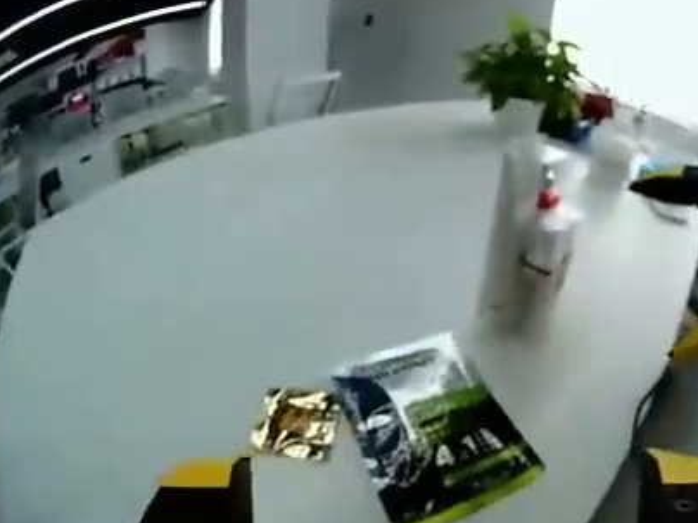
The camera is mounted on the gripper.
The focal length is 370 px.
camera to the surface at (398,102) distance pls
about 295cm
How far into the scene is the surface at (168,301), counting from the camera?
about 41cm
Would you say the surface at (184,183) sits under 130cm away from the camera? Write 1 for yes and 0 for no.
1
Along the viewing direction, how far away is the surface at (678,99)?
about 139cm
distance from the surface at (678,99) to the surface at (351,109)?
about 275cm
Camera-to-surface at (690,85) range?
about 129cm
